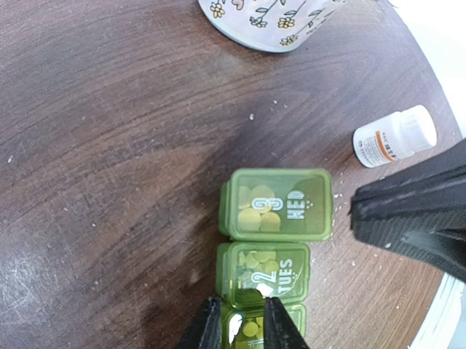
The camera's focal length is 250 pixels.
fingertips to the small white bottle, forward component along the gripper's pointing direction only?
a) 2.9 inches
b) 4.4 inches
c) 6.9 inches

a

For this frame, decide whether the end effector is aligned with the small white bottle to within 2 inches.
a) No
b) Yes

a

